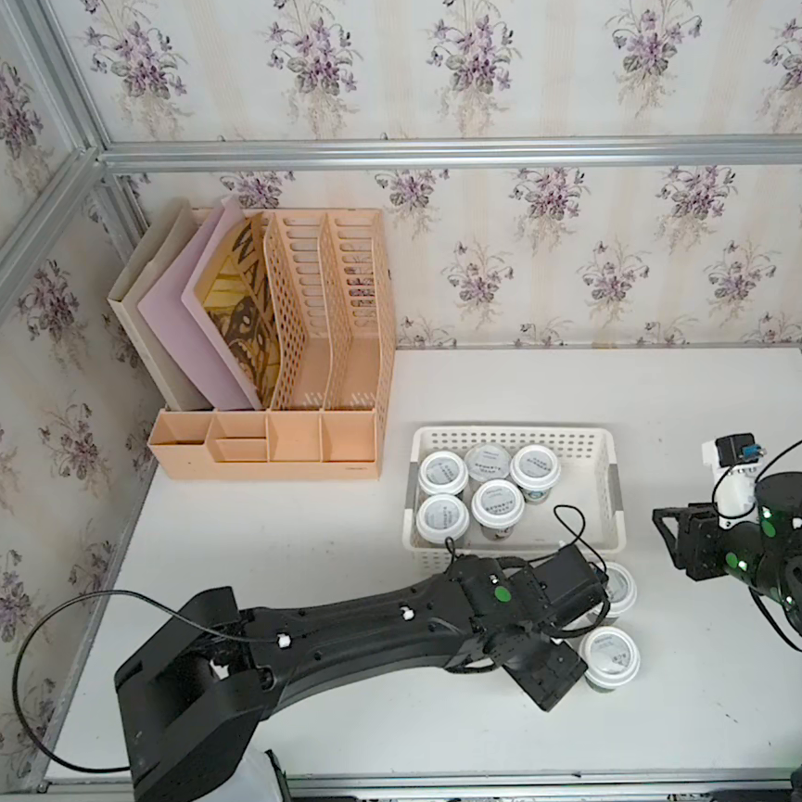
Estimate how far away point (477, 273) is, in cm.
116.4
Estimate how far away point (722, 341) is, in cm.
127.3
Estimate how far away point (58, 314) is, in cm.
90.9
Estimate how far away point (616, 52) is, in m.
0.90
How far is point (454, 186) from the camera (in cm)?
104.5
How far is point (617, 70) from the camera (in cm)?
92.1
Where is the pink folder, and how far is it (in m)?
(170, 303), 0.885 m
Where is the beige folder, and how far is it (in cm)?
(172, 230), 95.5 cm
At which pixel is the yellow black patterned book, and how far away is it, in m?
(235, 295), 0.995 m
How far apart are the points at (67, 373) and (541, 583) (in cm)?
72.6
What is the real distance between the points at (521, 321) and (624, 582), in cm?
55.0
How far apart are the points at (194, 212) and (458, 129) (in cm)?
42.4
